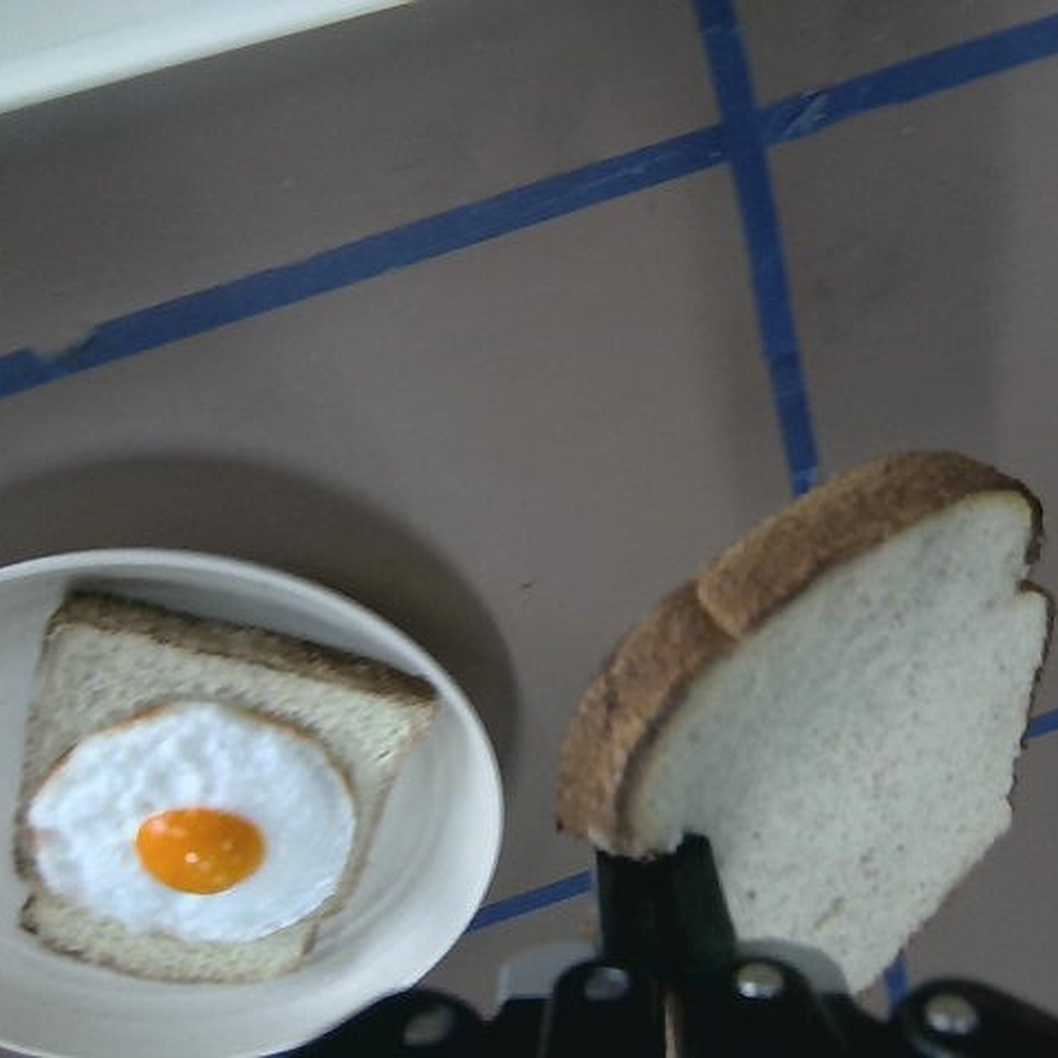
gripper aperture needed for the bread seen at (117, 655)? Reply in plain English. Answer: Width-wise, the bread seen at (117, 655) comes in at 10.2cm.
